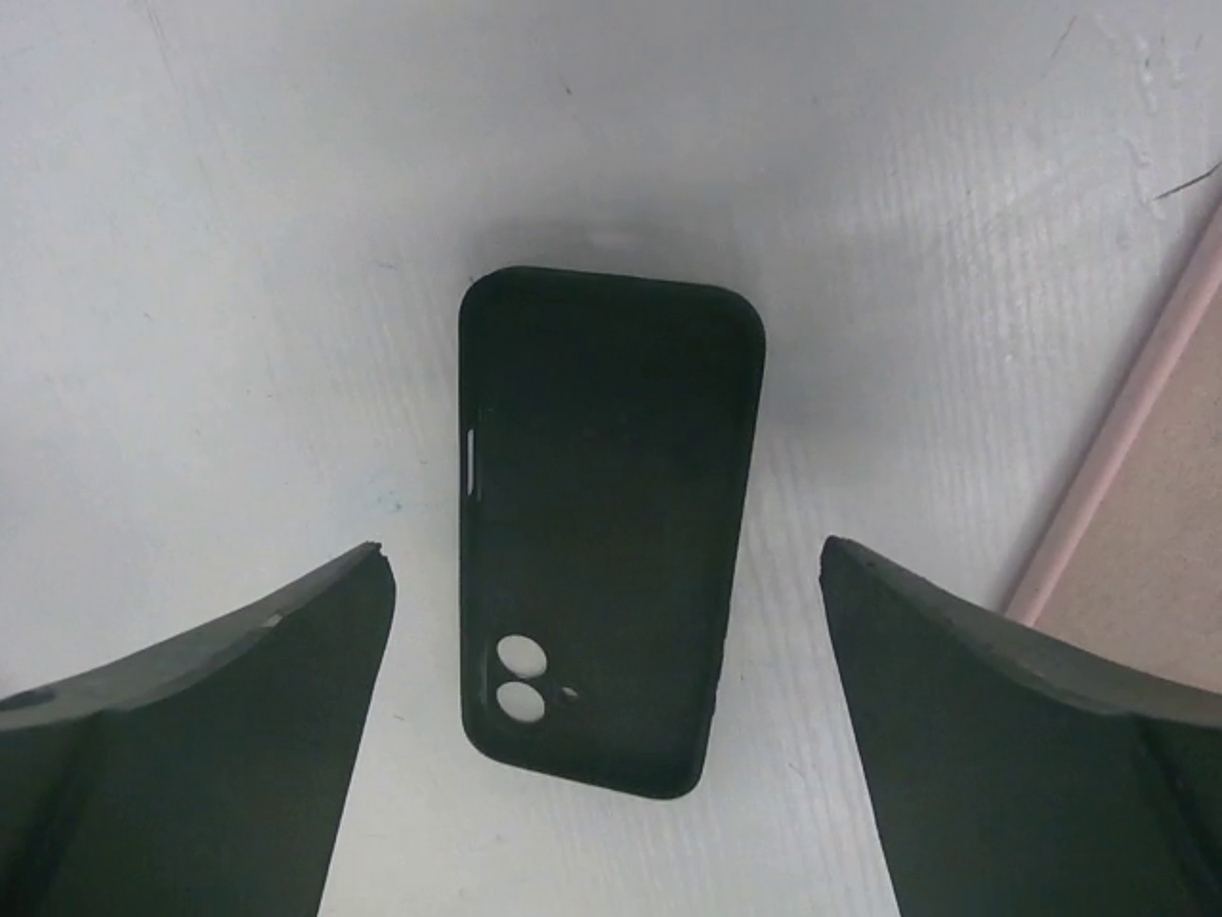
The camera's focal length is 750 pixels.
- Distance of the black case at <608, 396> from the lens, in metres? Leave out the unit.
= 0.191
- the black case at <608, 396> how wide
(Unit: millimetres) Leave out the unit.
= 79
